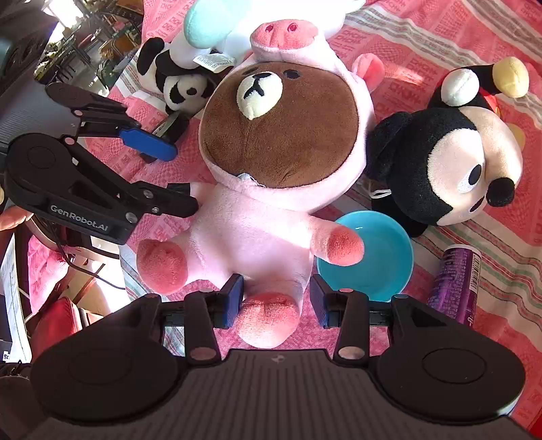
Looking through the camera, the point at column 315, row 7 is about 8 in away.
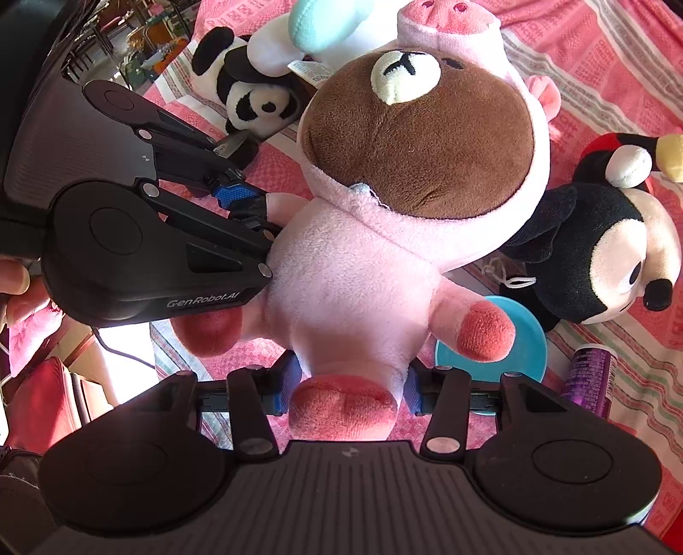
Looking through the camera, the point at column 128, row 316 is about 3 in away.
